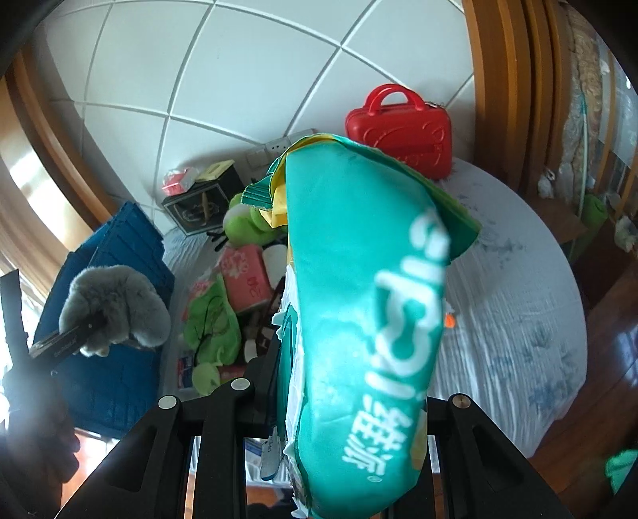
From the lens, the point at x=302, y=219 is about 6.7 centimetres away.
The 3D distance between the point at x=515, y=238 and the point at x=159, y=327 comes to 70.6 centimetres.
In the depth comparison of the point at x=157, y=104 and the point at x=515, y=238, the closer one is the point at x=515, y=238.
